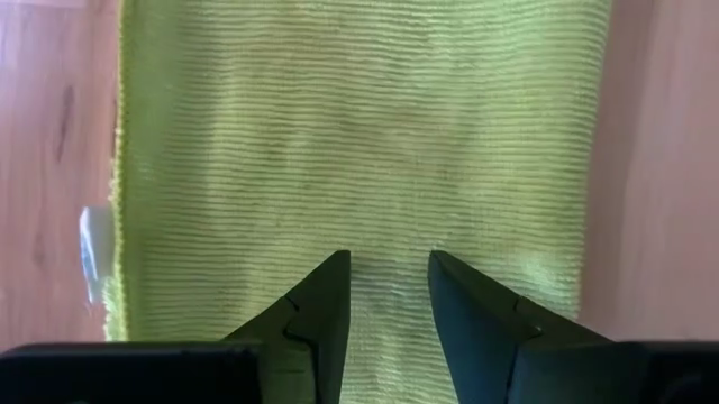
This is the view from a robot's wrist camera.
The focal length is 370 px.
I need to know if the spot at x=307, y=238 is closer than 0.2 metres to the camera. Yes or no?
Yes.
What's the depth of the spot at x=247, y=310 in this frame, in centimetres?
11.5 centimetres.
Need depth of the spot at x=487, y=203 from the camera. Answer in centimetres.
10.8 centimetres.
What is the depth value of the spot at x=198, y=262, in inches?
4.5 inches.
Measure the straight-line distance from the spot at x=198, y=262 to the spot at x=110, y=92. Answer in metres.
0.062 metres.
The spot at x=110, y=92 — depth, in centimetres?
11.7 centimetres.
